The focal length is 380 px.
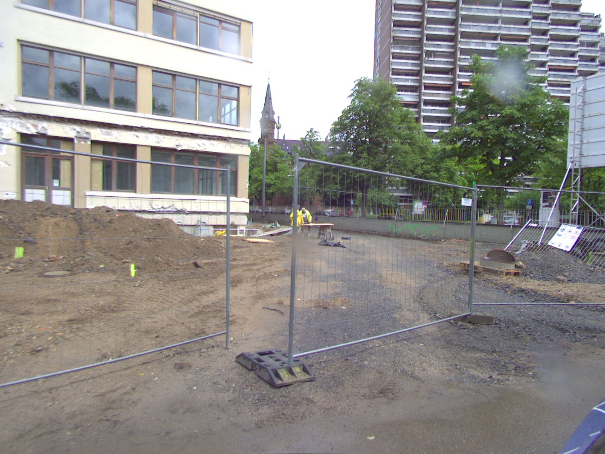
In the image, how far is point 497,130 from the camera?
20223 millimetres

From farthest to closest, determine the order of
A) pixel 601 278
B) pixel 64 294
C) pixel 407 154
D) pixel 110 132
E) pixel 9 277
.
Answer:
pixel 407 154
pixel 110 132
pixel 601 278
pixel 9 277
pixel 64 294

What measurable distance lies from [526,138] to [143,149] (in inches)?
822

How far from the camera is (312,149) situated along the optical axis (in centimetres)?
4143

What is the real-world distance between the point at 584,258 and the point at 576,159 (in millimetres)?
4661

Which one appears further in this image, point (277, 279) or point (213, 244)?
point (213, 244)

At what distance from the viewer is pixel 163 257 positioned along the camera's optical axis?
1052 centimetres

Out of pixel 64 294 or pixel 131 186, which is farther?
pixel 131 186

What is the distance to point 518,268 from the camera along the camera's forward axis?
31.3 feet

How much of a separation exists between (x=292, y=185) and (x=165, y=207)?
68.5 feet

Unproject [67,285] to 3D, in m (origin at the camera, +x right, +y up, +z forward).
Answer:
(-4.14, -0.99, 6.63)

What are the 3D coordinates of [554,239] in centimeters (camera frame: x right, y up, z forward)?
(898, -42, 1334)

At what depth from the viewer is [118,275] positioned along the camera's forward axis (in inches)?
310

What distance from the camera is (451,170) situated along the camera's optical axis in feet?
150

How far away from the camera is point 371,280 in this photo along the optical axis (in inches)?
336

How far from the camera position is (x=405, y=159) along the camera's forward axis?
2934 centimetres

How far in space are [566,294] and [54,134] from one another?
70.6ft

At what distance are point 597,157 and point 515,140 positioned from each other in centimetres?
706

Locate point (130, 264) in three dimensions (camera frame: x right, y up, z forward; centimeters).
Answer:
(-424, -89, 928)

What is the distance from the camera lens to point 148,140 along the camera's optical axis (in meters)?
20.7

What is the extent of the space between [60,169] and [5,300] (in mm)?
16121

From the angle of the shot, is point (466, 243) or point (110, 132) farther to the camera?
point (110, 132)

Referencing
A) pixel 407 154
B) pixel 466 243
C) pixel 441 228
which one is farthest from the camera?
pixel 407 154
